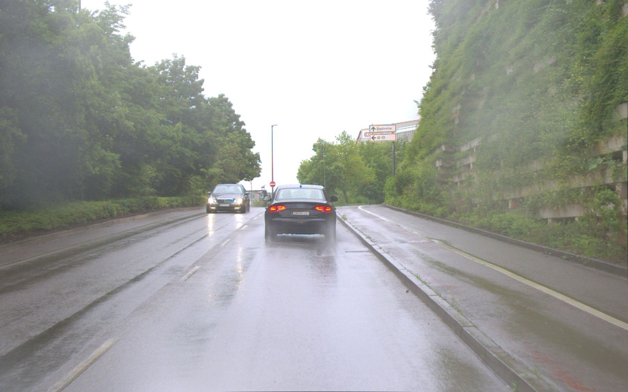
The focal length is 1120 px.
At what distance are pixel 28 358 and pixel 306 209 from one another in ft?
56.7

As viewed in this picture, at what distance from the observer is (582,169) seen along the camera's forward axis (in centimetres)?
2200

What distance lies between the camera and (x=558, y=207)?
24.1 meters

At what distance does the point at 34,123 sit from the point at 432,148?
23.8 m

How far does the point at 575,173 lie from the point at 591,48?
2710mm

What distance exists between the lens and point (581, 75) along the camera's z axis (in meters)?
24.0

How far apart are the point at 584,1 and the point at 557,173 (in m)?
5.01

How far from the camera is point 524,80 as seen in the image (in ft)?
109

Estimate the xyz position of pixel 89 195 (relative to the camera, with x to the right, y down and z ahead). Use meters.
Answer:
(-7.85, 0.13, 39.55)

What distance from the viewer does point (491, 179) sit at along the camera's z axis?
33.1m

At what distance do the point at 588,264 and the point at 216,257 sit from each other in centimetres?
744

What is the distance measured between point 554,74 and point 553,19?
2.34m

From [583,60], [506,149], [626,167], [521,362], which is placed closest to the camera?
[521,362]

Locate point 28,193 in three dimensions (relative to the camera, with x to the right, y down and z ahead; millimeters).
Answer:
(-7611, 37, 30127)

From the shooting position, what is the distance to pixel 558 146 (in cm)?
2225

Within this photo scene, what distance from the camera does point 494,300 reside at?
12710mm

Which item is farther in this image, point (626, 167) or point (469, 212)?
point (469, 212)

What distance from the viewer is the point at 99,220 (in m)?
34.7

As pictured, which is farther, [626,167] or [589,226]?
[589,226]

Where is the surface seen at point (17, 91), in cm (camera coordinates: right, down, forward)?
(-702, -238, 2674)

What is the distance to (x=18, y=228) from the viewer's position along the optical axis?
25.8m

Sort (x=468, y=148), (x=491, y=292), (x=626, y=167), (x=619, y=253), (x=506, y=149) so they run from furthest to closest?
(x=468, y=148) > (x=506, y=149) > (x=626, y=167) > (x=619, y=253) > (x=491, y=292)
